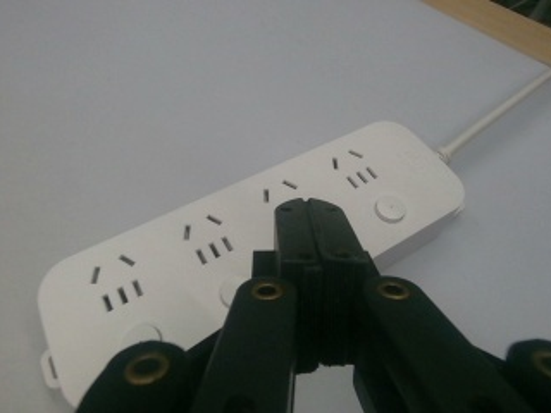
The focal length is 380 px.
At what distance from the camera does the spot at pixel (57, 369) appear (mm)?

Roughly 136 millimetres

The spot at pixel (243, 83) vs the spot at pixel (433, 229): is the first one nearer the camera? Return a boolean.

False

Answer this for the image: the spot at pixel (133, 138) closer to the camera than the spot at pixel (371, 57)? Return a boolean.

True

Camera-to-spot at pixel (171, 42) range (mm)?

Roughly 292 millimetres

